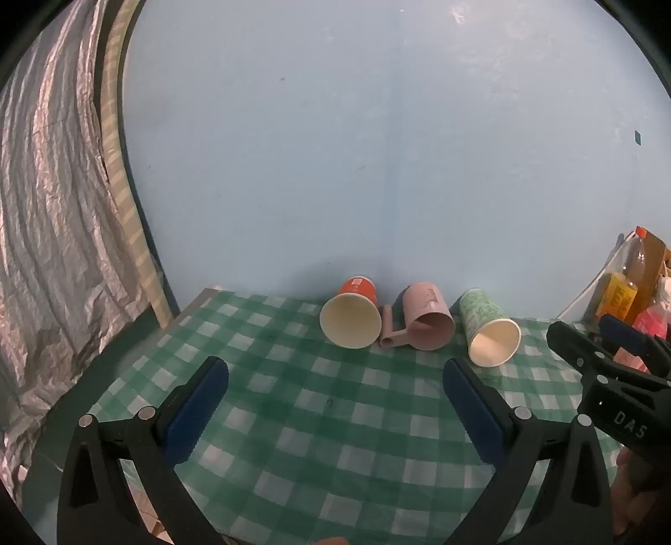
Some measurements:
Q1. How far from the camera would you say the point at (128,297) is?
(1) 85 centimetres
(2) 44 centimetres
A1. (2)

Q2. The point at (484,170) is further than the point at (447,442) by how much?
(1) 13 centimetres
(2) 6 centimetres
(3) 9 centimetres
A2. (3)

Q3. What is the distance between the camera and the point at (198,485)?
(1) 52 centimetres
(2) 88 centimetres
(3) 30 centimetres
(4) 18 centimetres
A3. (4)

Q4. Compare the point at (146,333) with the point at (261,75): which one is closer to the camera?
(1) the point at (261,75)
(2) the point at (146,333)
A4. (1)

